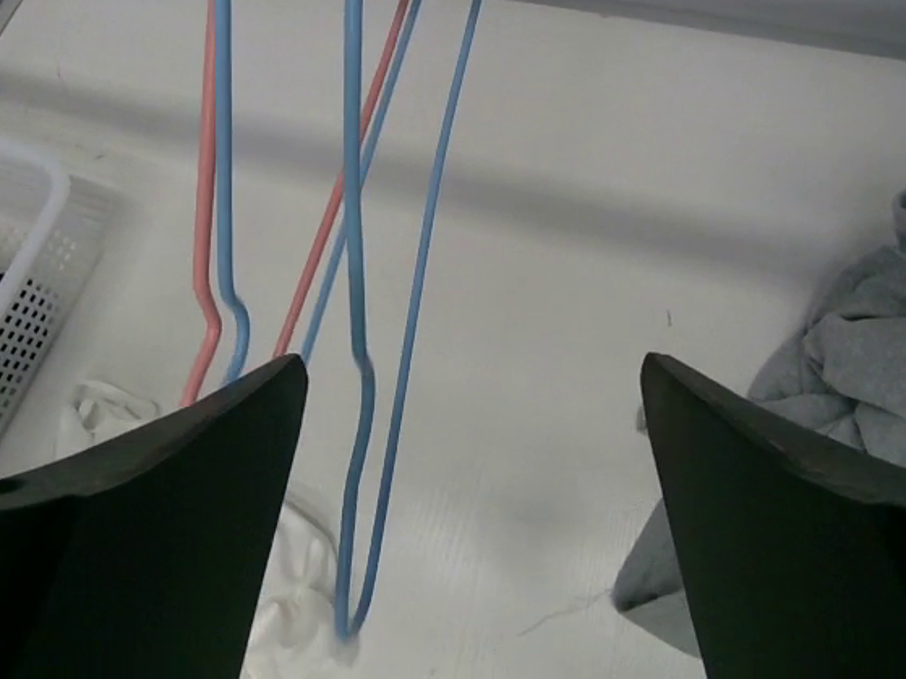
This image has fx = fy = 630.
The white garment at 292,642, compared to the grey garment at 887,370, appears on the left side in the image.
the on-screen vertical direction for getting the white garment at 292,642 to the grey garment at 887,370 is up
